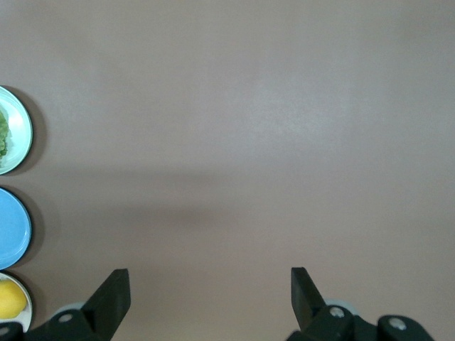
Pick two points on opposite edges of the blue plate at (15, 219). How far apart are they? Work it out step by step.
Actual size: about 14.5 cm
Edges: (15, 197), (15, 262)
Apparent size = 262 - 197 = 65 px
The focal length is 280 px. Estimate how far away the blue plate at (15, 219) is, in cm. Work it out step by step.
Depth = focal length * actual size / apparent size = 280 * 14.5 / 65 = 62.5 cm
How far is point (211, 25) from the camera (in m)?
0.56
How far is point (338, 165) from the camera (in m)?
0.59
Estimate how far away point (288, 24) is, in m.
0.56
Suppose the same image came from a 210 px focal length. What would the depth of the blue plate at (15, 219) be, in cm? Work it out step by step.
Depth = focal length * actual size / apparent size = 210 * 14.5 / 65 = 46.8 cm
